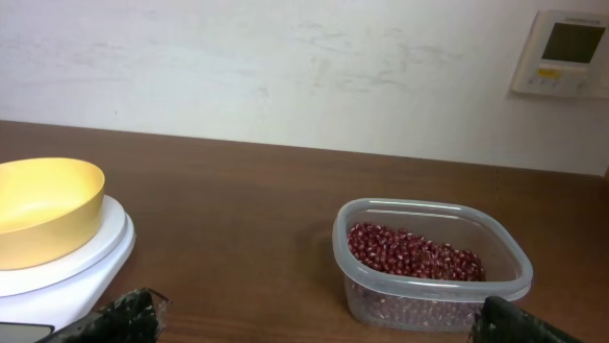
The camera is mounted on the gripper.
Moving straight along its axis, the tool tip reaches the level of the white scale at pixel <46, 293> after 13.3 centimetres.
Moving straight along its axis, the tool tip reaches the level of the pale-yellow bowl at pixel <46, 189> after 22.5 centimetres.
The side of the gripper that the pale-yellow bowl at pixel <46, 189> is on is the left.
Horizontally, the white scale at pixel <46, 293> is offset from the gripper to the left.
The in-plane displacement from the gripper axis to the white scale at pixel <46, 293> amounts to 21.8 centimetres to the left and 11.6 centimetres down.
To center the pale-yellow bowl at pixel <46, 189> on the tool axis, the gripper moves 27.1 centimetres to the left and 6.7 centimetres down.
